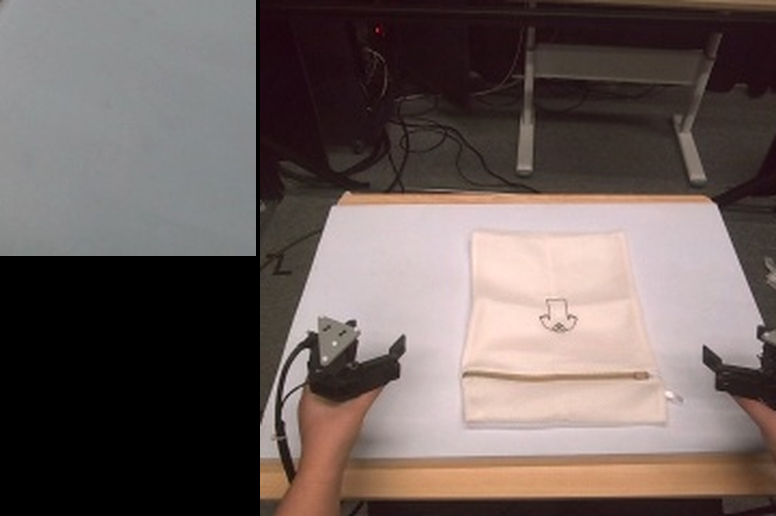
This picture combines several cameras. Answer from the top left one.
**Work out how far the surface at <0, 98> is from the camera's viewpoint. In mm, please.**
224 millimeters

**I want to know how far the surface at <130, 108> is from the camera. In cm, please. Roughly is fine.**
23 centimeters

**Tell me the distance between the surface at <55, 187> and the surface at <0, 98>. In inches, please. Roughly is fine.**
2 inches

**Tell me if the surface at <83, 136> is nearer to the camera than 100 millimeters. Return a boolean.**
false

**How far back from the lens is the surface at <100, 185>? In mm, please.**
202 millimeters

